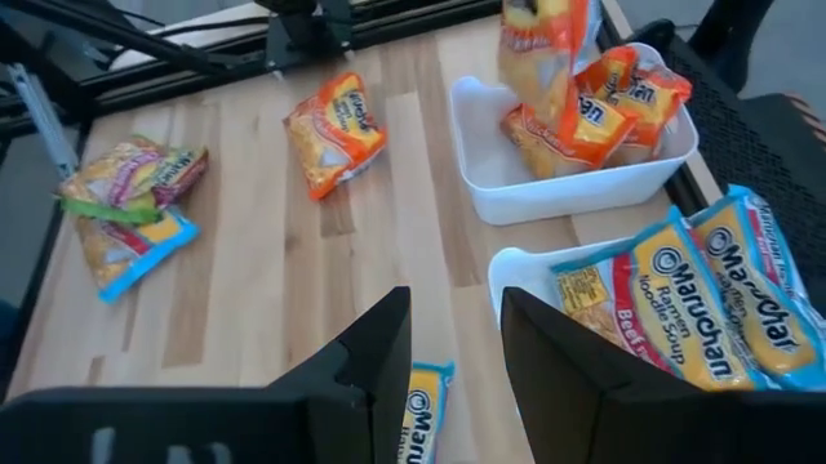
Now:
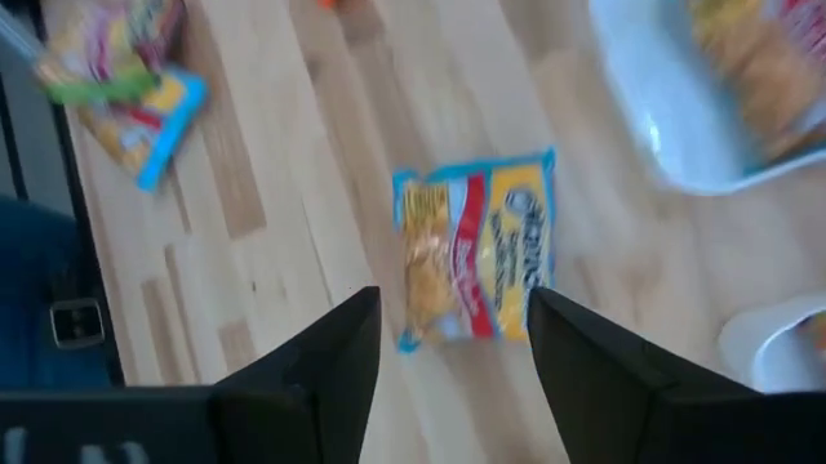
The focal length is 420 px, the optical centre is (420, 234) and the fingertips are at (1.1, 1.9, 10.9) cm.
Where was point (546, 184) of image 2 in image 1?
[441, 392]
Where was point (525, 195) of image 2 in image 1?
[422, 397]
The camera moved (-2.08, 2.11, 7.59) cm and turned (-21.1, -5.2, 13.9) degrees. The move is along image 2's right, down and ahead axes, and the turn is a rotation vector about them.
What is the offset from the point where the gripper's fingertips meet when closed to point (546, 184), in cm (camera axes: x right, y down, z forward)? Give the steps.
Match in image 1: (441, 392)
Lens distortion: small
With the camera's turn undone = (441, 392) rotated by (21.1, 5.2, -13.9) degrees = (494, 219)
Shift in x = 494 - 546 = -52 px
Pixels from centre = 494 - 420 = 74 px
Depth = (focal length × move right - pixels from centre × move ahead) / shift = (420 × (-2.08) - 74 × 7.59) / (-52) = (-873.6 - 561.66) / (-52) = -1435.26 / (-52) = 27.6 cm
Right of the camera = (x - centre x) × depth / focal length = (546 - 420) × 27.6 / 420 = 8.3 cm
Down from the camera = (y - centre y) × depth / focal length = (184 - 234) × 27.6 / 420 = -3.3 cm
From the fingertips = (right, down, depth) - fingertips = (8.3, -3.3, 27.6) - (1.1, 1.9, 10.9) = (7.2, -5.2, 16.7) cm
Between the fingers? no
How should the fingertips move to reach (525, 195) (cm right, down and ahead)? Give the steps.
Match in image 1: (422, 397)
Lens distortion: small
With the camera's turn undone = (422, 397) rotated by (21.1, 5.2, -13.9) degrees = (478, 227)
Shift in x = 478 - 525 = -47 px
Pixels from centre = 478 - 420 = 58 px
Depth = (focal length × move right - pixels from centre × move ahead) / shift = (420 × (-2.08) - 58 × 7.59) / (-47) = (-873.6 - 440.22) / (-47) = -1313.82 / (-47) = 28.0 cm
Right of the camera = (x - centre x) × depth / focal length = (525 - 420) × 28.0 / 420 = 7.0 cm
Down from the camera = (y - centre y) × depth / focal length = (195 - 234) × 28.0 / 420 = -2.6 cm
From the fingertips = (right, down, depth) - fingertips = (7.0, -2.6, 28.0) - (1.1, 1.9, 10.9) = (5.9, -4.5, 17.1) cm
Between the fingers? no
